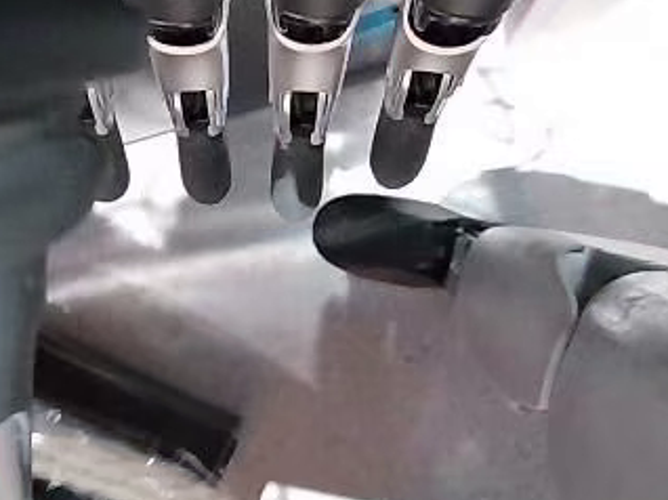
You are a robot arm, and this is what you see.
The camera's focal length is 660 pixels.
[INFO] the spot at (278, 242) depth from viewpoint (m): 0.616
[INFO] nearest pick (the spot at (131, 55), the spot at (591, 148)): spot at (131, 55)
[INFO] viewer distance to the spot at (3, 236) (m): 0.059
